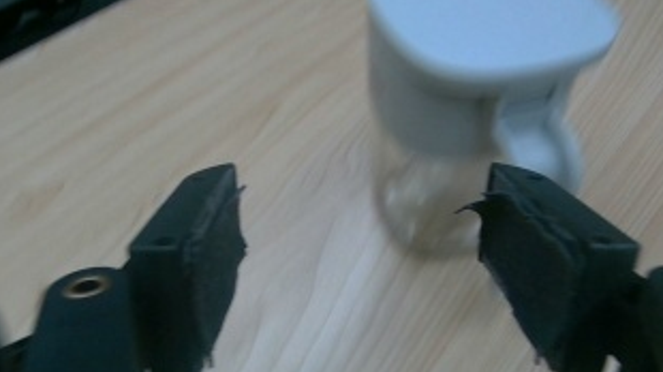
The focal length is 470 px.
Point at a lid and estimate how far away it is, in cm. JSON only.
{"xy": [490, 18], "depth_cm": 16.4}
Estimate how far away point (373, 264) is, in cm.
23.3
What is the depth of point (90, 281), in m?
0.072
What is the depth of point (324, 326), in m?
0.214
